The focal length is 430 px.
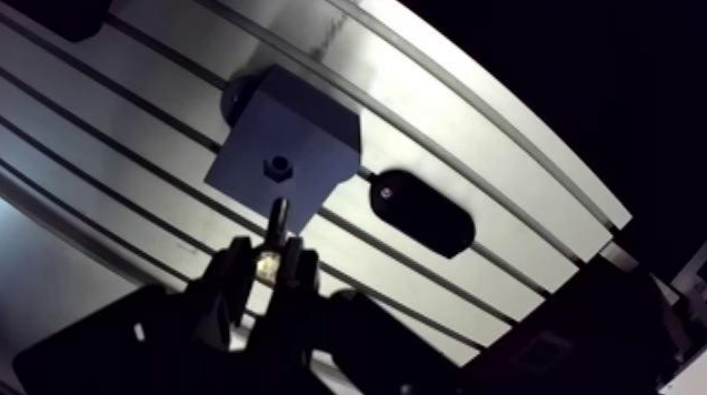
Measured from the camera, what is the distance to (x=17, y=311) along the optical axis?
429 millimetres

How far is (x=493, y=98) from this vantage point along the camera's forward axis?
30.8cm

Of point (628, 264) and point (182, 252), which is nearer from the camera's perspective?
point (182, 252)

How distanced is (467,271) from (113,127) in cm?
34.7

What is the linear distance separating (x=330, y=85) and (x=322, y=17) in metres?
0.052

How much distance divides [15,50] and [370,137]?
333 millimetres

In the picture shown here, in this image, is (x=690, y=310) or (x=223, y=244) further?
(x=690, y=310)

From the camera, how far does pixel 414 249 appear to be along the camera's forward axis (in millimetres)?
378

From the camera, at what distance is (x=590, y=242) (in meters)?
0.376

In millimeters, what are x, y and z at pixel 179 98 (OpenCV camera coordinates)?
(-136, -79, 309)

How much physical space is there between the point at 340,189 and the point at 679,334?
178.9 cm

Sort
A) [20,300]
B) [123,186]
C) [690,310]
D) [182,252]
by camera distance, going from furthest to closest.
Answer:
[690,310], [20,300], [182,252], [123,186]

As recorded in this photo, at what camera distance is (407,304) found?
41.3cm

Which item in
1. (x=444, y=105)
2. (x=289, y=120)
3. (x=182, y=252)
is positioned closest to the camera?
(x=289, y=120)

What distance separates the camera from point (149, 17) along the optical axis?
27.5 cm

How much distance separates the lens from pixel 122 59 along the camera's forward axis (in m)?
0.290

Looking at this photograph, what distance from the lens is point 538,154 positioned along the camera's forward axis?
0.343 meters

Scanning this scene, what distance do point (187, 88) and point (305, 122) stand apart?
0.403 feet

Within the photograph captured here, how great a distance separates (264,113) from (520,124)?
20.0 centimetres

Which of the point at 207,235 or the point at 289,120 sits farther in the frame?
the point at 207,235

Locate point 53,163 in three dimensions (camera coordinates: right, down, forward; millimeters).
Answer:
(-288, -35, 336)

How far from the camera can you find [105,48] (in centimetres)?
28.5

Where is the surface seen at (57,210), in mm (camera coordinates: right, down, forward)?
(-307, 11, 364)
